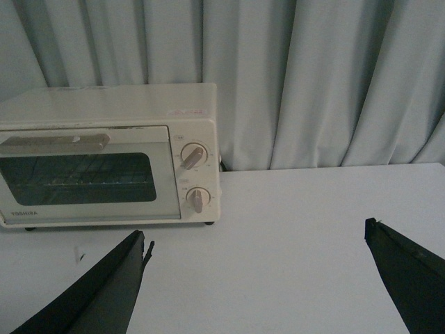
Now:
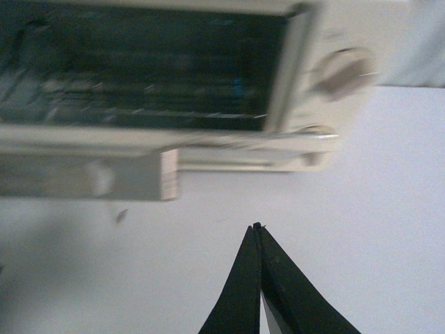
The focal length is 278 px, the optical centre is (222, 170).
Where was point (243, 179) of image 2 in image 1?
[168, 232]
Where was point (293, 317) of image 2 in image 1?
on the gripper
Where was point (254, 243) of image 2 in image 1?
on the gripper
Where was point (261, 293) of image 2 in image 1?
on the gripper
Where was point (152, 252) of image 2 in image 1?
hidden
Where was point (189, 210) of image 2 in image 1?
hidden
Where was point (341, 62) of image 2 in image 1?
[189, 150]
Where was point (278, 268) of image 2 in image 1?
on the gripper
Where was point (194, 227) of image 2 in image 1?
hidden
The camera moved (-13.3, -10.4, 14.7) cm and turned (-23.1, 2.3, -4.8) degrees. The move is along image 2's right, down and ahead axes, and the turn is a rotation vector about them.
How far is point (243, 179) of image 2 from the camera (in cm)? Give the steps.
In image 1: (168, 232)
Lens distortion: small
With the camera's turn undone = (168, 232) rotated by (23.1, -2.3, 4.8) degrees = (156, 113)
Disparity in x = 156 - 243 = -87 px
Pixels from centre = 156 - 222 = -66 px
Depth = (focal length · move right - pixels from centre · move ahead) / disparity = (278 · (-13.3) - (-66) · 14.7) / (-87) = (-3697.4 - (-970.2)) / (-87) = -2727.2 / (-87) = 31.3 cm
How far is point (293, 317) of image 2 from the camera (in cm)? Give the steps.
In image 1: it moves with the camera, so can't triangulate
Depth ≈ 6.2 cm
